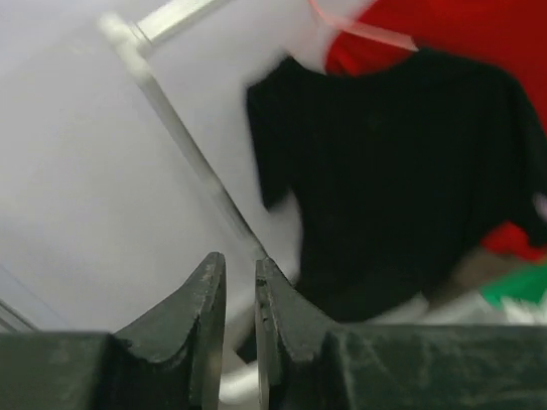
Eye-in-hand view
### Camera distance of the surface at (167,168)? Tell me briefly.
The surface at (167,168) sits 0.712 metres from the camera.

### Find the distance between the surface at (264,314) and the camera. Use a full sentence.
The photo places the surface at (264,314) at a depth of 0.094 metres.

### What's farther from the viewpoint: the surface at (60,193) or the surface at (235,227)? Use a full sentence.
Looking at the surface at (60,193) and the surface at (235,227), the one further back is the surface at (60,193).

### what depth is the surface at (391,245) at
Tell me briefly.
The surface at (391,245) is at a depth of 0.695 metres.

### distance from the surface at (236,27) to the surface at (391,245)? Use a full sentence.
The real-world distance between the surface at (236,27) and the surface at (391,245) is approximately 0.414 metres.

